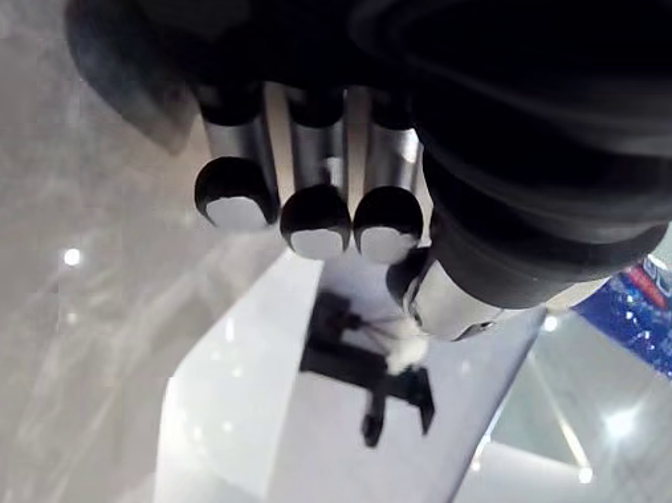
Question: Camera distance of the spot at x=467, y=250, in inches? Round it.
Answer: 3 in.

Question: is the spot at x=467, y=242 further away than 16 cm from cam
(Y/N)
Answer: N.

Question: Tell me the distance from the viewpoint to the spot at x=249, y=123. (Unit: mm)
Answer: 100 mm.

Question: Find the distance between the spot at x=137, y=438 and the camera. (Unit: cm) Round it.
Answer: 9 cm.

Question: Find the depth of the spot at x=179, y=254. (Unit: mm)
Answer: 97 mm.

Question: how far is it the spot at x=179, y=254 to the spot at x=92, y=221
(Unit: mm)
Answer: 33 mm.

